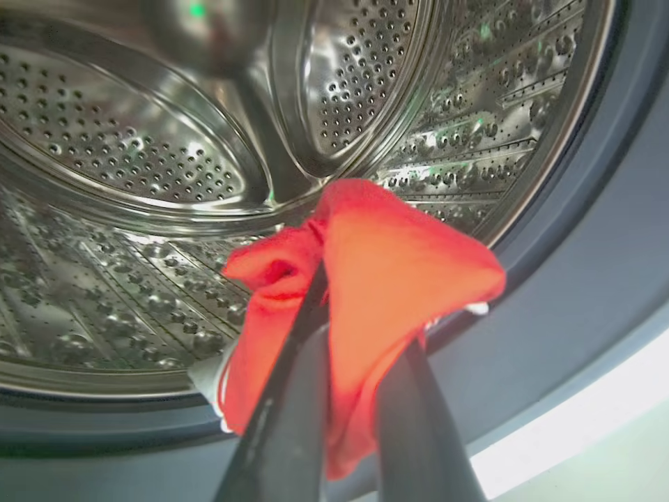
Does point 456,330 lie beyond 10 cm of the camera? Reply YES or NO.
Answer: YES
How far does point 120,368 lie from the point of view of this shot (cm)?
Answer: ~21.0 cm
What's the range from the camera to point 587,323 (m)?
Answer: ~0.164 m
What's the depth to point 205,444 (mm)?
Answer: ~193 mm
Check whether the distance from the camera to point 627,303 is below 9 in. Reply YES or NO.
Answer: YES
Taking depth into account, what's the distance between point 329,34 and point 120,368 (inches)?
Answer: ~14.9 in
